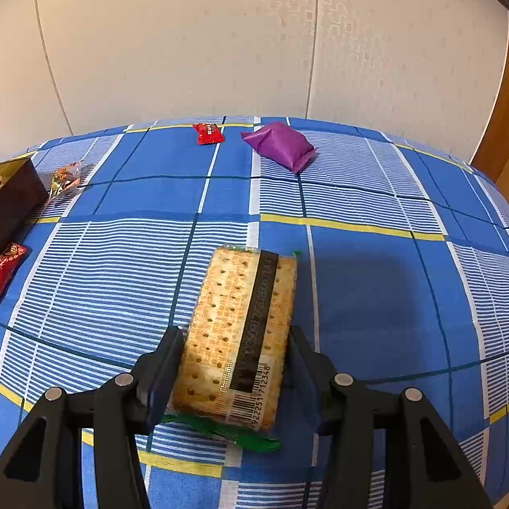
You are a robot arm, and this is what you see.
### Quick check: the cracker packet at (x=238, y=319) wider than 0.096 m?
No

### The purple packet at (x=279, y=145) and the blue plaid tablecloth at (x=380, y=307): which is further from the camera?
The purple packet

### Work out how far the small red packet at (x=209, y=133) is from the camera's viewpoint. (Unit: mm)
About 236 mm

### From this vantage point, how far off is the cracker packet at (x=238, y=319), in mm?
About 112 mm

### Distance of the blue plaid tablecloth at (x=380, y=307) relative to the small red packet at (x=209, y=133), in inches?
About 8.9 in

